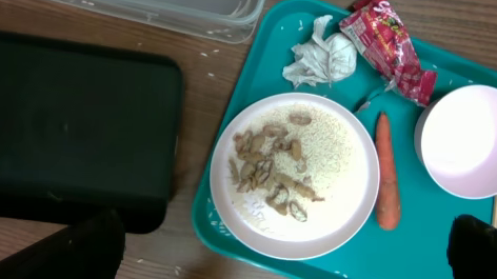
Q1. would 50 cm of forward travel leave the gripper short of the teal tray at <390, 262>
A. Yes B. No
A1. B. No

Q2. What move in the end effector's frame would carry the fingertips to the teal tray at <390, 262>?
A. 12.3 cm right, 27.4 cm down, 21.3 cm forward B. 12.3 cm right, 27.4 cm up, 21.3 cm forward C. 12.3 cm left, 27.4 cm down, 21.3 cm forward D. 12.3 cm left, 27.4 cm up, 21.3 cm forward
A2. A. 12.3 cm right, 27.4 cm down, 21.3 cm forward

